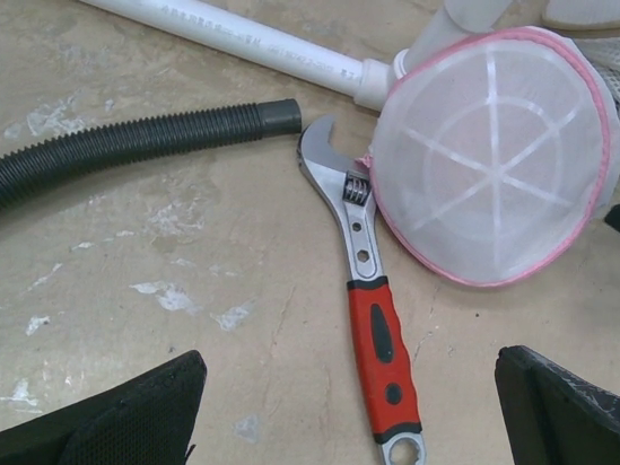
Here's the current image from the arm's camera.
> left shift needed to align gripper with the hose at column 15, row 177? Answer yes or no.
Yes
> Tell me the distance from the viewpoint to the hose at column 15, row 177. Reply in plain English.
10.1 in, roughly.
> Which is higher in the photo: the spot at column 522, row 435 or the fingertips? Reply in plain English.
In the photo, the fingertips appear higher than the spot at column 522, row 435.
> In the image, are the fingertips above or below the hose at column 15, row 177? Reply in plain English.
In the image, the fingertips are below the hose at column 15, row 177.
